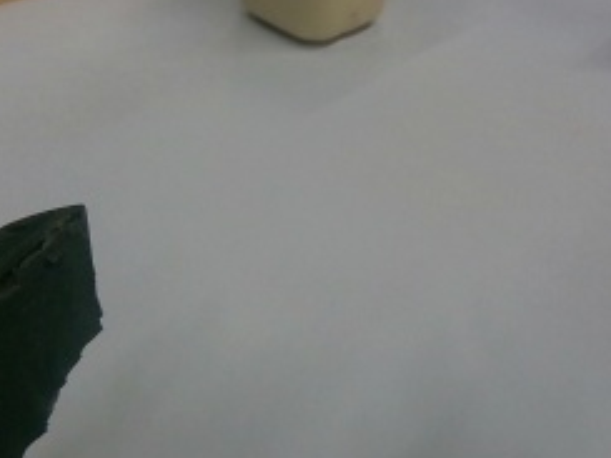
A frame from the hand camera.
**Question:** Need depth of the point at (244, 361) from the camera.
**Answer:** 20.0 cm

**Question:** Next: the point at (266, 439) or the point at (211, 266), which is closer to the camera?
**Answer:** The point at (266, 439)

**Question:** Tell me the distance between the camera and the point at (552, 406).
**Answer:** 19.6 cm

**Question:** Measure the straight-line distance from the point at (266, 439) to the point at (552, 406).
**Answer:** 10.3 cm

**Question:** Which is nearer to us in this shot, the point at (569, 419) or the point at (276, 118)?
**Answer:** The point at (569, 419)

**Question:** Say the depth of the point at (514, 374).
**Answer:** 20.4 cm

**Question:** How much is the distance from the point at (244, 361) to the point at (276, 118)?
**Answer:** 15.1 cm

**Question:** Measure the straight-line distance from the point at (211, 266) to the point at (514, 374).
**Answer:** 12.6 cm

